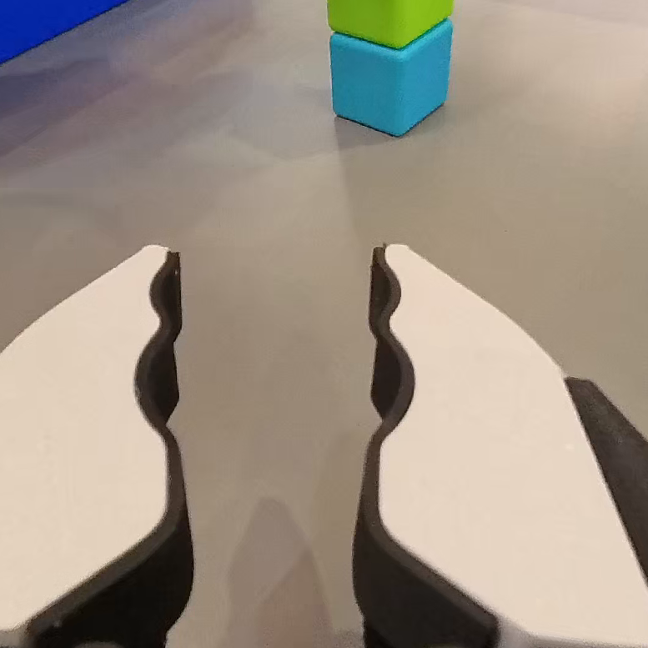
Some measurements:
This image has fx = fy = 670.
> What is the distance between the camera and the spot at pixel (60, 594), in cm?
It's 6.4 centimetres away.
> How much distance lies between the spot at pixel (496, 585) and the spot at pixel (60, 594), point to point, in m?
Close to 0.043 metres.
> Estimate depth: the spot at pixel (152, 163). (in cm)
Looks like 31.4 centimetres.
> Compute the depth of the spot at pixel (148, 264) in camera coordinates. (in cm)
That's 11.5 centimetres.
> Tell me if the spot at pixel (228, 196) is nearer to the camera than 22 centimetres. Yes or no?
no
